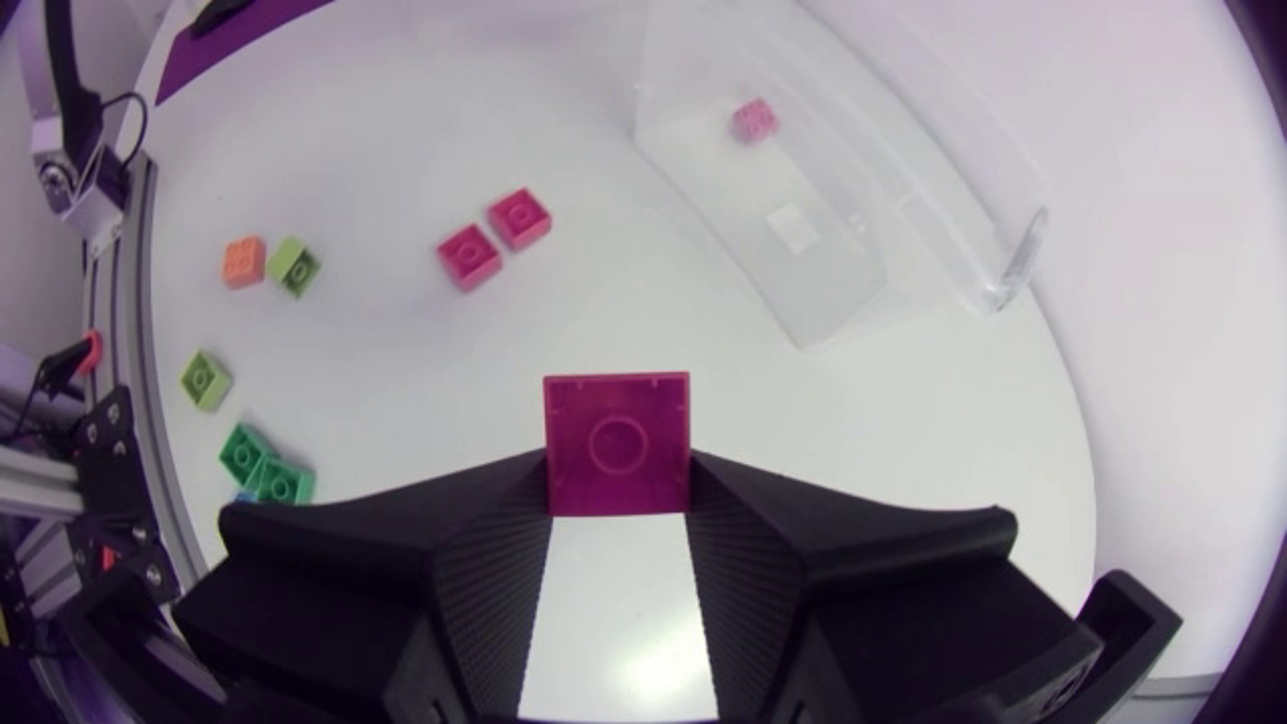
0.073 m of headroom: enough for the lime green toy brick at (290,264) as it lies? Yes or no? Yes.
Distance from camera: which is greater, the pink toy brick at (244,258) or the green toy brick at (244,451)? The pink toy brick.
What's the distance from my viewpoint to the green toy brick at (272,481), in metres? 0.212 m.
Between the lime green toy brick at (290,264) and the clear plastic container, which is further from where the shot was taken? The lime green toy brick.
